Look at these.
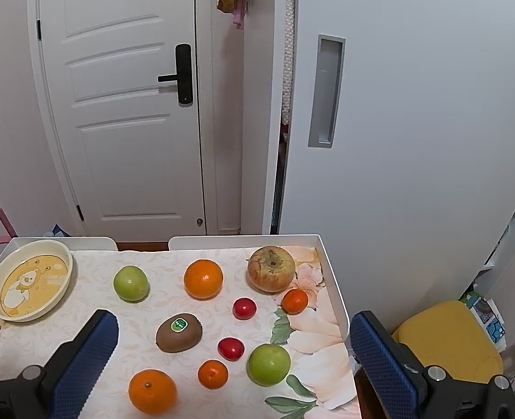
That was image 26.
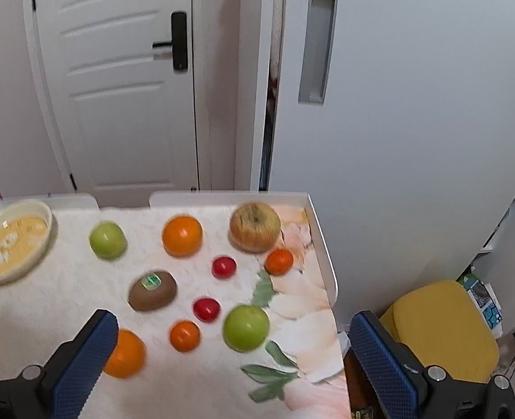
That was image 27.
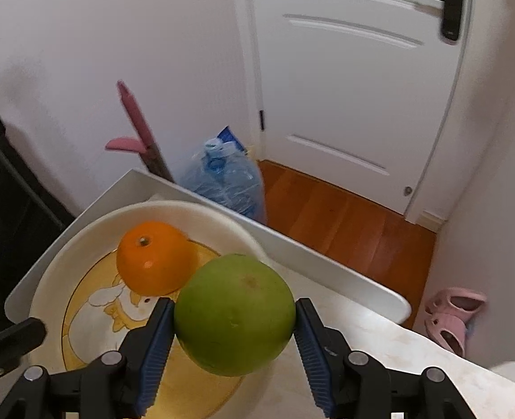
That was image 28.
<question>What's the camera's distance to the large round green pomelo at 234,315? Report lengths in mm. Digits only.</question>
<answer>91</answer>
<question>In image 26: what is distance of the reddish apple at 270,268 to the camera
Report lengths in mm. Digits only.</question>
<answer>393</answer>
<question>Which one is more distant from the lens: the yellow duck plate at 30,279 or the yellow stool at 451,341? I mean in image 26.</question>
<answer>yellow stool</answer>
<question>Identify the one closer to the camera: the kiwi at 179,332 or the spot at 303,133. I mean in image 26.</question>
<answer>kiwi at 179,332</answer>
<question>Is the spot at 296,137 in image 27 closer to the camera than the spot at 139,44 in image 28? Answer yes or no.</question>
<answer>Yes.</answer>
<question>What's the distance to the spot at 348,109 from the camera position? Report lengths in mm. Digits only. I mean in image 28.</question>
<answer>975</answer>
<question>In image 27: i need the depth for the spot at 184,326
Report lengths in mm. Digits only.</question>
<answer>270</answer>
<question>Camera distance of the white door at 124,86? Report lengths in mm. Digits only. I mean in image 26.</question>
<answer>1043</answer>
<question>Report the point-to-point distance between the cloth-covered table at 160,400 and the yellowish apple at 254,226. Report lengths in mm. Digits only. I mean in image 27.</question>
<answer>249</answer>
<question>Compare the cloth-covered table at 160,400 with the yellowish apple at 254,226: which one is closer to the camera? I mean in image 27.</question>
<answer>cloth-covered table</answer>
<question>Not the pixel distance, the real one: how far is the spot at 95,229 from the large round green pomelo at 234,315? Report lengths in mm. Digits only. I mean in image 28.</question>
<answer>176</answer>
